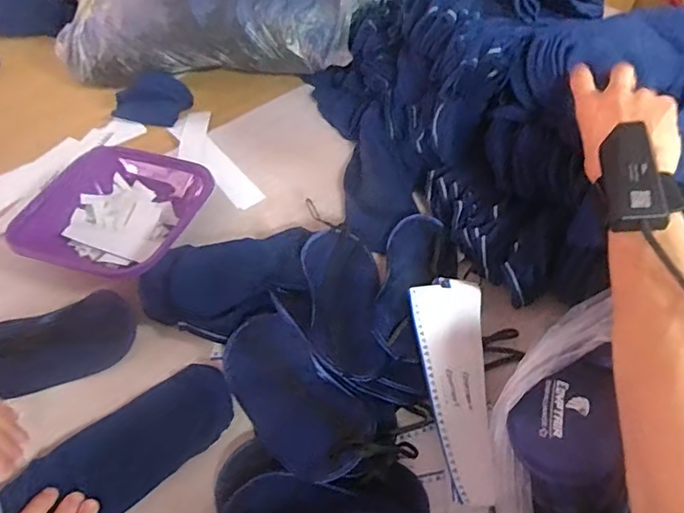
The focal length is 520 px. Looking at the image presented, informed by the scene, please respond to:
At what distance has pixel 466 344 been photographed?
0.51 meters

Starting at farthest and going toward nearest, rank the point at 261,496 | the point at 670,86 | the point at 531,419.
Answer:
the point at 670,86
the point at 261,496
the point at 531,419

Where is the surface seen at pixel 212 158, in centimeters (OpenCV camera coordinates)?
(-17.4, -13.3, 73.8)

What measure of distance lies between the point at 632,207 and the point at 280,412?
1.125 feet

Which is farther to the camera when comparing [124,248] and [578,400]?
[124,248]

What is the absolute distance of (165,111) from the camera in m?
0.83

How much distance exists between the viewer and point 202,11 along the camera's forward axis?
756mm

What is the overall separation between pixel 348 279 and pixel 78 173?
1.251 ft

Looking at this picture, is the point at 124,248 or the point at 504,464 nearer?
the point at 504,464

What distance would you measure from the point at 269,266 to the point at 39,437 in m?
0.27

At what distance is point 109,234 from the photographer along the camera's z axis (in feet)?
2.13

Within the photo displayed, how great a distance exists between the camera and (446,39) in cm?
54.8

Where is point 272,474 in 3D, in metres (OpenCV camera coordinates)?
(-0.059, 0.188, 0.444)

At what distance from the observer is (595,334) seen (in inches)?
13.93

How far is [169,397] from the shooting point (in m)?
0.52

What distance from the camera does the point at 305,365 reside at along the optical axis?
49.9 cm

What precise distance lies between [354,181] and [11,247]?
39.1 centimetres

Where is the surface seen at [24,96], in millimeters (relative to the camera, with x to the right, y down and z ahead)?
(-528, -266, 940)

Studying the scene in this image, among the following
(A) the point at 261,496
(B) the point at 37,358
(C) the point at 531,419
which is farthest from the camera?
(B) the point at 37,358

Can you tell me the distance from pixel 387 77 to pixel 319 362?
0.40 meters

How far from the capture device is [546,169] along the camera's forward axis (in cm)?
51.5

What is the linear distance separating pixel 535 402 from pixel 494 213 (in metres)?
0.24

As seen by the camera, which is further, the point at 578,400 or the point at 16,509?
the point at 16,509
